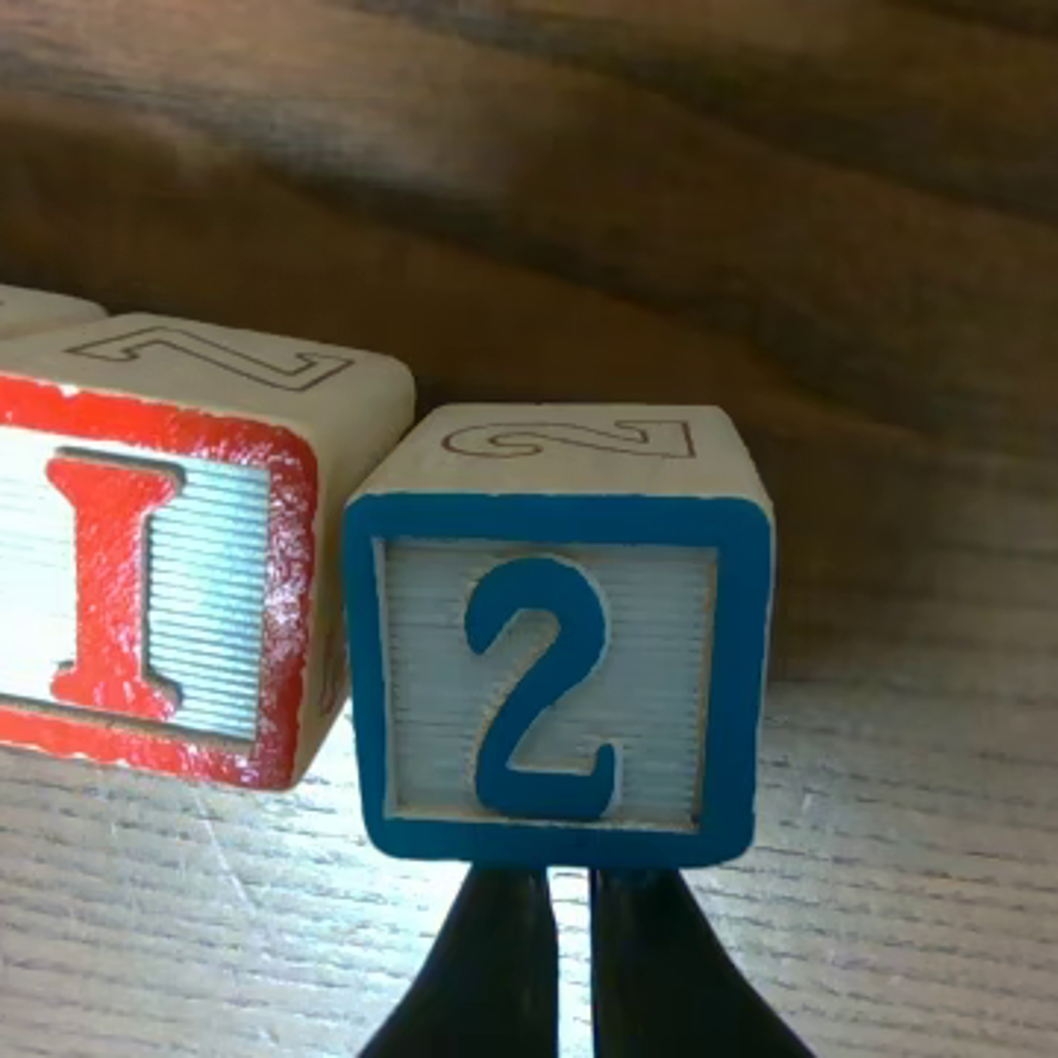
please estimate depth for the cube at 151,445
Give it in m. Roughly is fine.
0.07m from the camera.
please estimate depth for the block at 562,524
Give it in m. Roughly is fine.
0.07m from the camera.
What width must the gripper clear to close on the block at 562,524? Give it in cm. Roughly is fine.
Something like 3cm.
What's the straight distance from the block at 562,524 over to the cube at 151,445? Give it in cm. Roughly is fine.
Around 3cm, point to point.
